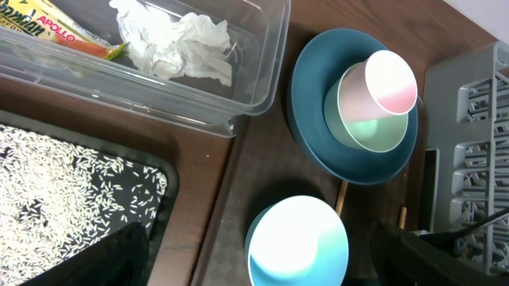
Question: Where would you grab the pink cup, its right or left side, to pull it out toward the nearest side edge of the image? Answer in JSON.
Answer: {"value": "right"}

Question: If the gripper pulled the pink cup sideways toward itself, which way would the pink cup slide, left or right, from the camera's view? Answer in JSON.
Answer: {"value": "left"}

